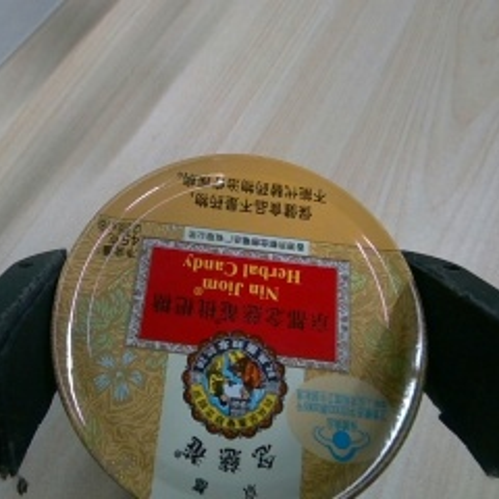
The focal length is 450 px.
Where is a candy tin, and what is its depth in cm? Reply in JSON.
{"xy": [238, 331], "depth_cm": 7.6}
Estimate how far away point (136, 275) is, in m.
0.079
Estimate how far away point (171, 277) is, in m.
0.079
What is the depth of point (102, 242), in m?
0.081
